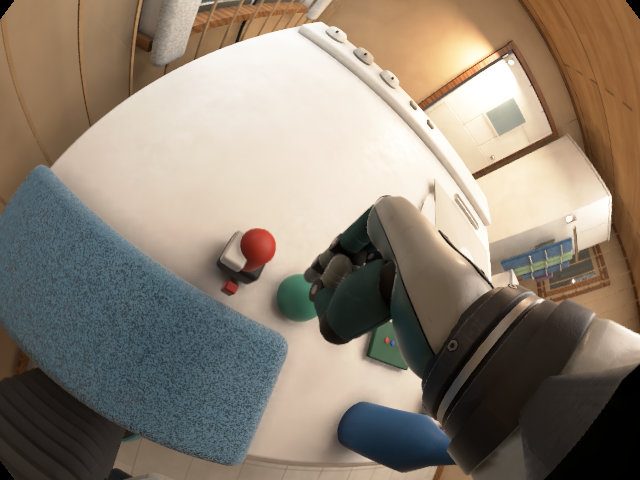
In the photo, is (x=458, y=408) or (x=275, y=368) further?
(x=275, y=368)

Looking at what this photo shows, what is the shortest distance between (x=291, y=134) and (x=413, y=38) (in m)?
2.453

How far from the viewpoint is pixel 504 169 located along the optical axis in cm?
223.3

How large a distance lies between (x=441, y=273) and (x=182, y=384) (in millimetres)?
279

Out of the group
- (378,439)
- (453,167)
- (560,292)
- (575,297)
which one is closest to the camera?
(378,439)

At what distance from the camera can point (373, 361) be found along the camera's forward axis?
431 mm

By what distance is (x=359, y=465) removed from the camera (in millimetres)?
371

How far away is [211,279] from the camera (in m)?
0.313

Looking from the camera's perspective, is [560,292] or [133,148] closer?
[133,148]

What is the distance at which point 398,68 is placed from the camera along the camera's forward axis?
203.0cm

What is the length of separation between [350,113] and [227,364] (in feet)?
2.391

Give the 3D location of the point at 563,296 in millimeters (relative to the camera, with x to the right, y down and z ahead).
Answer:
(2971, 689, 1680)

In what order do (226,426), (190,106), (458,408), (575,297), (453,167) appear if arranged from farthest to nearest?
(575,297), (453,167), (190,106), (226,426), (458,408)

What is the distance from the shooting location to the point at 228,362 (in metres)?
0.238

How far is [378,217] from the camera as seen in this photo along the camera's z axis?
124 mm

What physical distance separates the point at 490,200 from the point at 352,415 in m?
2.863

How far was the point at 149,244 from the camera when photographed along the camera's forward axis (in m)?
0.272

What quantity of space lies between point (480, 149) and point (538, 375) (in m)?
3.241

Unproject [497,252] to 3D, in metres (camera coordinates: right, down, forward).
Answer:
(1.959, 0.138, 2.067)

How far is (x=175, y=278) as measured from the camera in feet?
0.792

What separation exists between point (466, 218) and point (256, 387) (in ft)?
3.471

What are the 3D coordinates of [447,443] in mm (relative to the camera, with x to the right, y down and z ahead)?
(182, 291, 208)

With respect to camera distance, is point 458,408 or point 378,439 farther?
point 378,439
